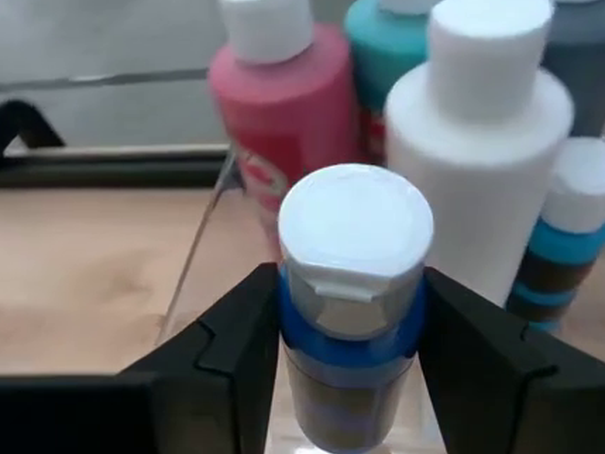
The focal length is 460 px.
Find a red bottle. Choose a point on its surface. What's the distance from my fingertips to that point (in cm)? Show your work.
Where the fingertips would meet: at (348, 284), depth: about 10.9 cm
Red bottle: at (279, 69), depth: about 14.7 cm
Ahead = object depth - fingertip depth = 14.7 - 10.9 = 3.8 cm
Right of the fingertips: about -1.8 cm
Down from the fingertips: about -6.3 cm
Straight-line distance = sqrt(ahead^2 + right^2 + down^2) = sqrt(3.8^2 + (-1.8)^2 + (-6.3)^2) = 7.6 cm
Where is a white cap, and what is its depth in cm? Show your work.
Position in the image: (354, 216)
Edges: (355, 164), (355, 339)
Apparent span = 339 - 164 = 175 px
Real span: about 3.3 cm
Depth = focal length * real span / apparent span = 460 * 3.3 / 175 = 8.7 cm
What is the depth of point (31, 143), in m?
0.38
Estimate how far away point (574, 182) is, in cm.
14.8
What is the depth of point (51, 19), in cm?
260.8
